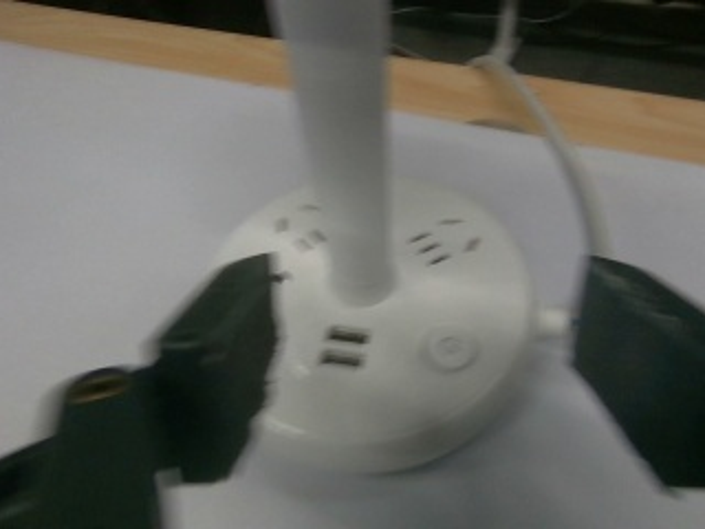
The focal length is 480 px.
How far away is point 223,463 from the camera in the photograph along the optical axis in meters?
0.072

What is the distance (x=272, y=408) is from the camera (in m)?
0.143

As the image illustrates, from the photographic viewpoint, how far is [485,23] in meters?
1.573

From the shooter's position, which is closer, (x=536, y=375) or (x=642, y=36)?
(x=536, y=375)

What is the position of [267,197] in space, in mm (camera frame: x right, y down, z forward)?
(-42, -34, 245)

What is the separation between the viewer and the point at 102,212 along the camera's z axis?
248mm

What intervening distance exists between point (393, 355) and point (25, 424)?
0.137m

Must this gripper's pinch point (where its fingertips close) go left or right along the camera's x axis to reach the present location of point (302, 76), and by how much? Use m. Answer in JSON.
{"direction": "left", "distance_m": 0.026}

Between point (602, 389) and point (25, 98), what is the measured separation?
38.1cm

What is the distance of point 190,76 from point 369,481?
288 millimetres

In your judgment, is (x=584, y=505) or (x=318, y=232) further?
(x=318, y=232)

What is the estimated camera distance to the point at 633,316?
7.6 cm

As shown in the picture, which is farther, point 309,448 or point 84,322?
point 84,322

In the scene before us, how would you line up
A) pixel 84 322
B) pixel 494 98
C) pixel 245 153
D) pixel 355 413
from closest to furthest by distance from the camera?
pixel 355 413 → pixel 84 322 → pixel 245 153 → pixel 494 98

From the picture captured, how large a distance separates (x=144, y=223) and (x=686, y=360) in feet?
0.764

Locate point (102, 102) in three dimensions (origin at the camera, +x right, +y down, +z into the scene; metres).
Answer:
(-0.160, -0.104, 0.316)

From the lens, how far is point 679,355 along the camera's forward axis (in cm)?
6.5

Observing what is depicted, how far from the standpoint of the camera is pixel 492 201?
23.0 centimetres

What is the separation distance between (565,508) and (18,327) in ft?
0.719

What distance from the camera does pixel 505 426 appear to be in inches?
6.30

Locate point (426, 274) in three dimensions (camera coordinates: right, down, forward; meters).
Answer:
(0.026, 0.003, 0.167)

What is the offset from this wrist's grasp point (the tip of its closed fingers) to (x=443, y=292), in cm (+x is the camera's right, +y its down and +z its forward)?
(1.6, 0.3, 5.0)

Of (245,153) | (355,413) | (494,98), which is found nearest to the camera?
(355,413)

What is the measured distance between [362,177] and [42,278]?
176 mm

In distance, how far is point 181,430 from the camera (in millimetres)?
70

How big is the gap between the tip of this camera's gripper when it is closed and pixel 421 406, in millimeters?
43

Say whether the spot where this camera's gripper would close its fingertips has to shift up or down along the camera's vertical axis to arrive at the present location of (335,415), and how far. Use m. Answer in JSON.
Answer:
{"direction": "down", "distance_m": 0.037}
